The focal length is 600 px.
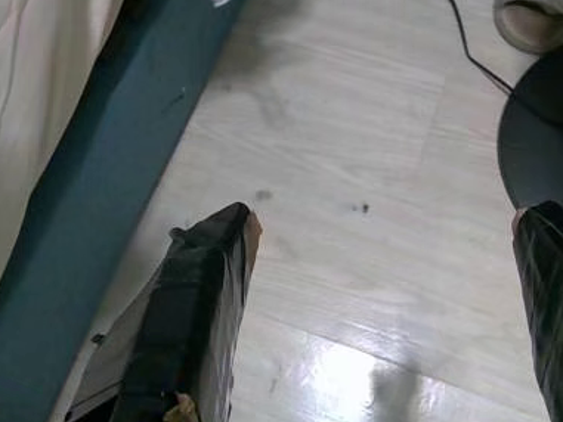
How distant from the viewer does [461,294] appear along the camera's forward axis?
689 mm

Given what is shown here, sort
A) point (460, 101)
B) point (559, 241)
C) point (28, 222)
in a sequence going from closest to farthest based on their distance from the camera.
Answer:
1. point (559, 241)
2. point (28, 222)
3. point (460, 101)

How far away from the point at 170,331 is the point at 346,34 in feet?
2.601

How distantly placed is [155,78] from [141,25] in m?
0.093

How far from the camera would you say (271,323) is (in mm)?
721

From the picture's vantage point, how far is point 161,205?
0.791 m

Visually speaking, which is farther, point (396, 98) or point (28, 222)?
point (396, 98)

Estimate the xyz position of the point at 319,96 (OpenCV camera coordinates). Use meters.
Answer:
(0.052, -0.156, 0.794)

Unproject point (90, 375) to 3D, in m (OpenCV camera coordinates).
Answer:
(-0.023, 0.020, 0.075)

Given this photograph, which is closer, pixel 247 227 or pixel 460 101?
pixel 247 227

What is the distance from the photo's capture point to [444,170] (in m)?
0.732

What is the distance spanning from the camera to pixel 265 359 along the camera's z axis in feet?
2.335

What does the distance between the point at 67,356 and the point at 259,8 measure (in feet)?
1.732

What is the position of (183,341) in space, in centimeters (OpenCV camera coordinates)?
(-1.1, 1.4, 6.9)

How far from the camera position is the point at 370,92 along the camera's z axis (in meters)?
0.781

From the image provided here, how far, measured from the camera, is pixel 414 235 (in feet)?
2.353

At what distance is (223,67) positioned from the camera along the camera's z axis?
837mm

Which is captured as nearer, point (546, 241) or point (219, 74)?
point (546, 241)

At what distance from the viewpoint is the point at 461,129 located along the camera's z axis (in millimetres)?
742

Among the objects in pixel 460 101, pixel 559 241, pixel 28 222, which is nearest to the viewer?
pixel 559 241

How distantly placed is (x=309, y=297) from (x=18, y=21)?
433 mm

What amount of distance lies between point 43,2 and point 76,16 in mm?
38

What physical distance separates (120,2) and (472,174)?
450mm
